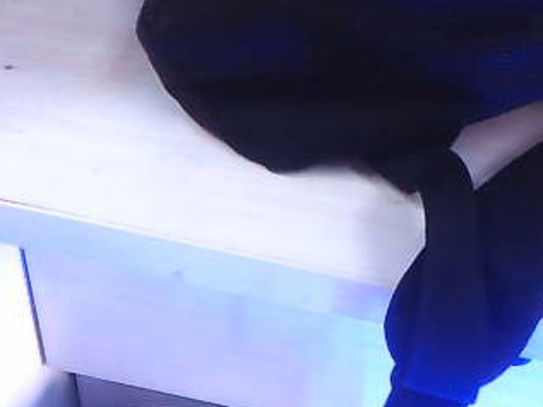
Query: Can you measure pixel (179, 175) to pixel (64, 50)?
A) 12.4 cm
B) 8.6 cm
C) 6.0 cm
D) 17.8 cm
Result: A)
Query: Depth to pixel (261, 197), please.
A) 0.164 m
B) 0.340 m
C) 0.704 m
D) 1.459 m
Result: B)
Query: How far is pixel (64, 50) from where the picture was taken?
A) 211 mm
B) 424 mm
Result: B)
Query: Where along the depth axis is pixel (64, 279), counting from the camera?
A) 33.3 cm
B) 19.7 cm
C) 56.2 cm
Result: C)
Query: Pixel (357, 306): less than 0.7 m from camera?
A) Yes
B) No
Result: A)
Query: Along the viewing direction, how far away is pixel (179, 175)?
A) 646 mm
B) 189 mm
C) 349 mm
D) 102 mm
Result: C)
